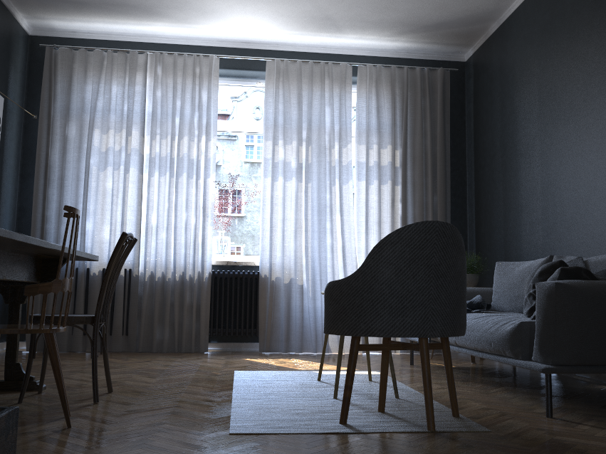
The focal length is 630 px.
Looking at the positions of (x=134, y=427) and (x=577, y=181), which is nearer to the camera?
(x=134, y=427)

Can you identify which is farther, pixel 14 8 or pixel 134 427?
pixel 14 8

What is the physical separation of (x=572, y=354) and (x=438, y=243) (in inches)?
32.8

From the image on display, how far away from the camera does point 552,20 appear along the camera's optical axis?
4.62 m

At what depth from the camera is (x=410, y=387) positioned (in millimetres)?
3619

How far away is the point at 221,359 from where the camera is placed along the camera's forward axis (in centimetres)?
510

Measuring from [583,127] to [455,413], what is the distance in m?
2.39

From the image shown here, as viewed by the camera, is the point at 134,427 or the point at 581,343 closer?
the point at 134,427

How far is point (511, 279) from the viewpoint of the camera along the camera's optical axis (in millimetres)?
4312

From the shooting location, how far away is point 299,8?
546 centimetres

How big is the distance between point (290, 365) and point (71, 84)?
3.34 meters

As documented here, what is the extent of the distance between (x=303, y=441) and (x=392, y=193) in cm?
406

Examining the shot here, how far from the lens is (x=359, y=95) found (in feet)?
20.1

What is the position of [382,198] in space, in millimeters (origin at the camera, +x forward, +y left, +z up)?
(5993, -760, 275)

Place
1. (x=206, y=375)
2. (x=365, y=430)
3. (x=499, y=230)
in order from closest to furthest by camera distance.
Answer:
(x=365, y=430) → (x=206, y=375) → (x=499, y=230)

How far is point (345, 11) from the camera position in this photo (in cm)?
551

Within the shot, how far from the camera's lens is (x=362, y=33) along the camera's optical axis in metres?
5.96

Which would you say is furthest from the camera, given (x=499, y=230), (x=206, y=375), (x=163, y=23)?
(x=163, y=23)

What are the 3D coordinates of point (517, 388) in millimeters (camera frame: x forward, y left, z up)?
(3607, -1232, -931)

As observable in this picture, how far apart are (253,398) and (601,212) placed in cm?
245

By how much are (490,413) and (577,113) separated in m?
2.37

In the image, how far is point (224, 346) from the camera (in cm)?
589

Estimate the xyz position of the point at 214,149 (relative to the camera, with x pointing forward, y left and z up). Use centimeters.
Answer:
(594, 83, 72)
